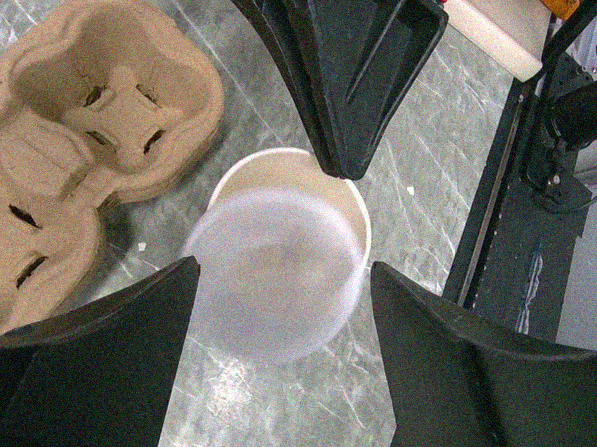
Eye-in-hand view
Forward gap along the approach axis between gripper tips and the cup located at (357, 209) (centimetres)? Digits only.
5.4
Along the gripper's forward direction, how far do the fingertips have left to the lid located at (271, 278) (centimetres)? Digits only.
1.4
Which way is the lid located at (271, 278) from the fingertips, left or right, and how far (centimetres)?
left by 0.7
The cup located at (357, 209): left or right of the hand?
right
